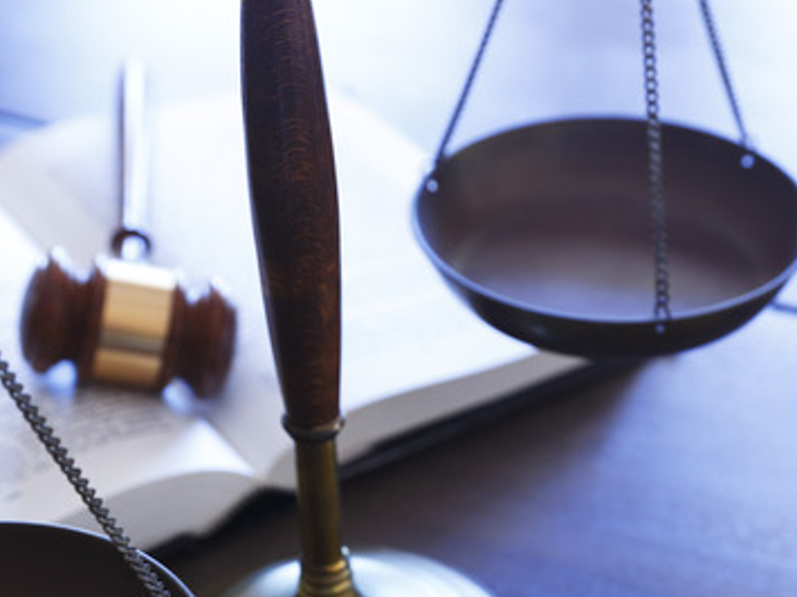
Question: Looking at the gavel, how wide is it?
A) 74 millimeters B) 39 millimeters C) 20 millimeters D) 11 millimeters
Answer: A)

